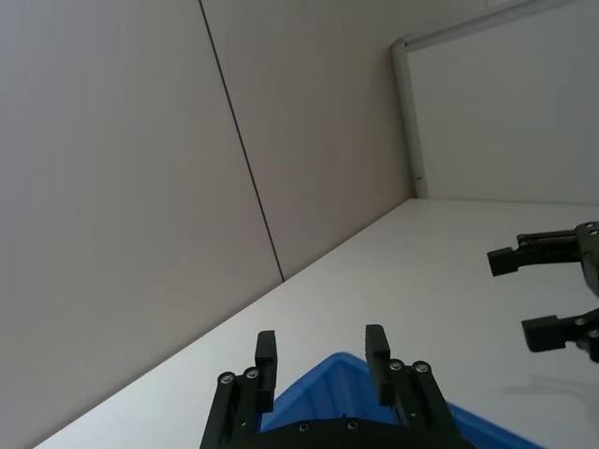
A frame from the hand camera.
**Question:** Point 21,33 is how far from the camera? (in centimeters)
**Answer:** 39.3 centimeters

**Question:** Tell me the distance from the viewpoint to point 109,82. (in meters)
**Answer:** 0.455 meters

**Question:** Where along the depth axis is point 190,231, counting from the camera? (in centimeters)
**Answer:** 53.7 centimeters

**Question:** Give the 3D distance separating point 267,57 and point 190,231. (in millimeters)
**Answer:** 307 millimeters

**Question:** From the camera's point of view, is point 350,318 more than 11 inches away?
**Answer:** yes

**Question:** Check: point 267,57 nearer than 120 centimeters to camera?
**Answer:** yes

